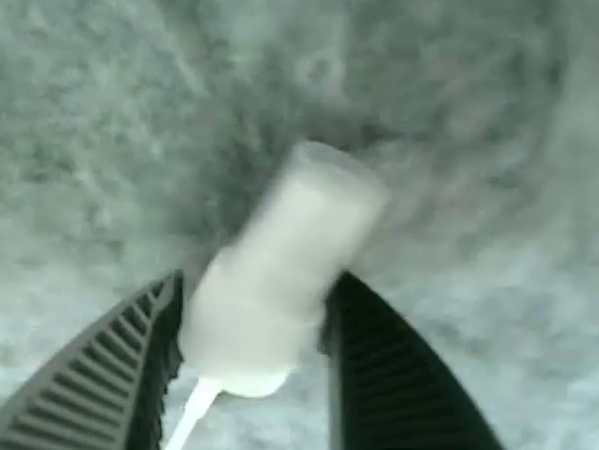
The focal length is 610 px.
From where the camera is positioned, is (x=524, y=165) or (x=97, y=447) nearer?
(x=97, y=447)

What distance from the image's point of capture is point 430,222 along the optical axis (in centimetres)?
12.6

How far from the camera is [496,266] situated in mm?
131

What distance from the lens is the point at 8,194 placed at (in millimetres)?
116

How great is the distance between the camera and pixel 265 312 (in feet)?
0.371

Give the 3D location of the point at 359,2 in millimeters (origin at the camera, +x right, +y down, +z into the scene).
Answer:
(10, -39, 106)

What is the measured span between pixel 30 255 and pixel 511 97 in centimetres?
10.0

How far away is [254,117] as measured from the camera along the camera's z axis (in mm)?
114

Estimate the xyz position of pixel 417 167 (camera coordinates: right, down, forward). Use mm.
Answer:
(23, -11, 120)

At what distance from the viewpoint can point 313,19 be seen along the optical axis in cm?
10.7

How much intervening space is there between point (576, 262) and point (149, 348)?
9.0 cm

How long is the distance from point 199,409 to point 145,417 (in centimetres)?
4.6

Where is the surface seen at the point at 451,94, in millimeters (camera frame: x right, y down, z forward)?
(28, -24, 115)

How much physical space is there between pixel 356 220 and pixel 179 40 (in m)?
0.045

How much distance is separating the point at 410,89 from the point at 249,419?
3.25 inches

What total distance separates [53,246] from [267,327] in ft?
0.156

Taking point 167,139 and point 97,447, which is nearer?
point 97,447

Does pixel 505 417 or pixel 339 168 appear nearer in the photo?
pixel 339 168

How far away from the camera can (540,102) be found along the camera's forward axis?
0.117m

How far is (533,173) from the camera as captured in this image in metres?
0.123

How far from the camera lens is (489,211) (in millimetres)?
126
